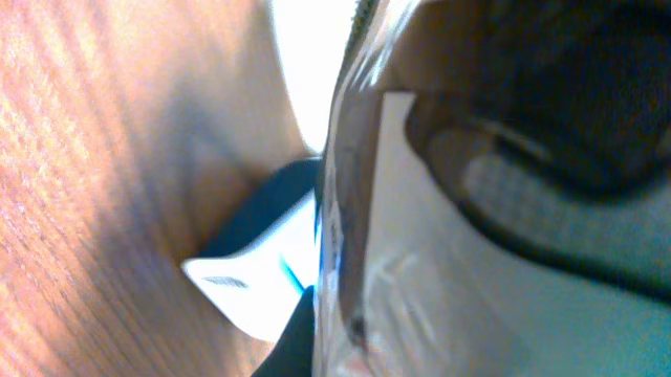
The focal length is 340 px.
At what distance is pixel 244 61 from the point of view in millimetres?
228

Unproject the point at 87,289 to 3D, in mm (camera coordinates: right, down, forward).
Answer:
(-114, 48, 157)

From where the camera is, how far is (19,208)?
0.136 meters

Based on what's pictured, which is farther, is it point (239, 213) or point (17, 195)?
point (239, 213)

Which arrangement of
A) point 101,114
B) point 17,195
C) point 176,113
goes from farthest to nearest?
point 176,113 > point 101,114 > point 17,195

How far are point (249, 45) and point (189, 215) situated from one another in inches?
4.74

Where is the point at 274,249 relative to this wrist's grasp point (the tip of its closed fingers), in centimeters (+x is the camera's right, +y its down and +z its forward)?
(-3.0, -0.2, 8.0)

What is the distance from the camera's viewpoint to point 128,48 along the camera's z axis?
16.6cm

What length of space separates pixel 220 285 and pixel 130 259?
48mm

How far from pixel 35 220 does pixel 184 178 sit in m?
0.070

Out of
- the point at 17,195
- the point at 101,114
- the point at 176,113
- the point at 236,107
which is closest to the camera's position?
the point at 17,195

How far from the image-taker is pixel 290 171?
24.8 centimetres

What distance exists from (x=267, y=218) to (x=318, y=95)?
14.2cm

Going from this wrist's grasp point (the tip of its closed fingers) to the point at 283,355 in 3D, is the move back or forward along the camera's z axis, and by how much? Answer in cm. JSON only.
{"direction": "back", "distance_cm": 3.6}

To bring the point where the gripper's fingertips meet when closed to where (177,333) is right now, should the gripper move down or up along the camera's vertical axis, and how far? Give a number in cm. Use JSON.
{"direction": "down", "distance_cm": 5.1}

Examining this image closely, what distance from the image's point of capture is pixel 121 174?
167 millimetres

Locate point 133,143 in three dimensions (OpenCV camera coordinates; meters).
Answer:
(-0.100, -0.022, 0.171)

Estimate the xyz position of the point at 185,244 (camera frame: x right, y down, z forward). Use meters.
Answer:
(-0.086, 0.034, 0.198)

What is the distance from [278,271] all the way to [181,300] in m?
0.066

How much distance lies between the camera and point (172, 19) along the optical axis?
18.4cm

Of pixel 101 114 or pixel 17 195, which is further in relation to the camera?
pixel 101 114

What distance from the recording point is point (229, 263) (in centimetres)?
17.6

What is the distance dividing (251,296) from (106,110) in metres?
0.119

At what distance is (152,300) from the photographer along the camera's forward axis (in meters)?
0.183

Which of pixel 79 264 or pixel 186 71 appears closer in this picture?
pixel 79 264

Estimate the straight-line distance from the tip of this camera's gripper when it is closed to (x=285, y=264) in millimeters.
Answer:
89

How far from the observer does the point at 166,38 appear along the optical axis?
182 millimetres
